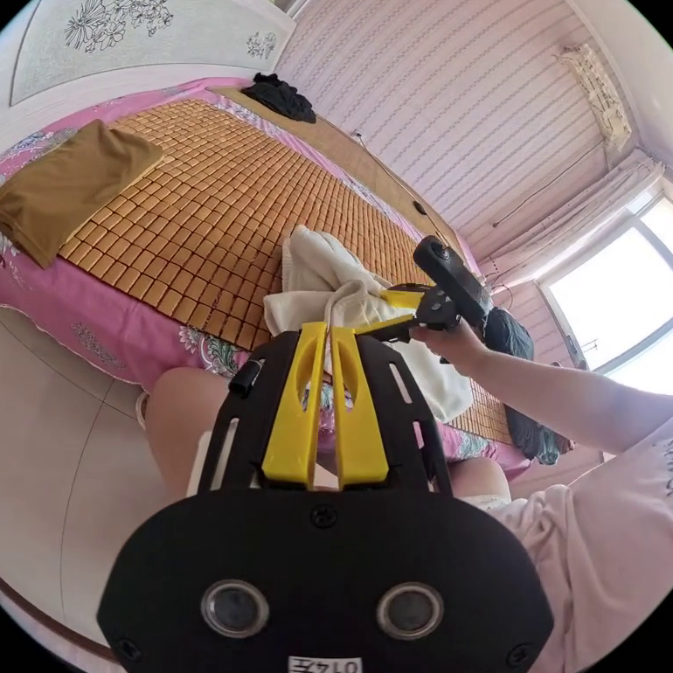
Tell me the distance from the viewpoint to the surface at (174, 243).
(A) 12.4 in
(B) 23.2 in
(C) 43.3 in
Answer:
(A)
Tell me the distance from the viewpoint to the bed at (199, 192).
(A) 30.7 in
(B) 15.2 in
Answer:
(B)
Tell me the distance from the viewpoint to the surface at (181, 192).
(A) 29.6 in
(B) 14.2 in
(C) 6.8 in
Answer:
(B)
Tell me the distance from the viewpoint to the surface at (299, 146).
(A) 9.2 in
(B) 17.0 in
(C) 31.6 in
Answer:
(C)
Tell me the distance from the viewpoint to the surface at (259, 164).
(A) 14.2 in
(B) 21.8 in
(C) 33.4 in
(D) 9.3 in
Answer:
(B)
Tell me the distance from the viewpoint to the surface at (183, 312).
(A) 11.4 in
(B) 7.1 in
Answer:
(A)
